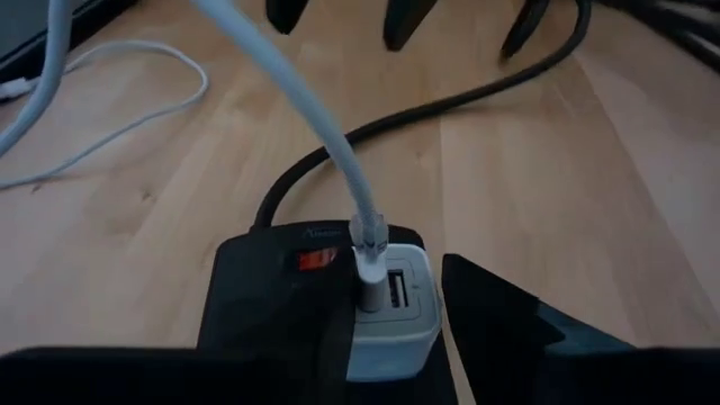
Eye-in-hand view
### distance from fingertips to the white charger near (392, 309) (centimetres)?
1.3 cm

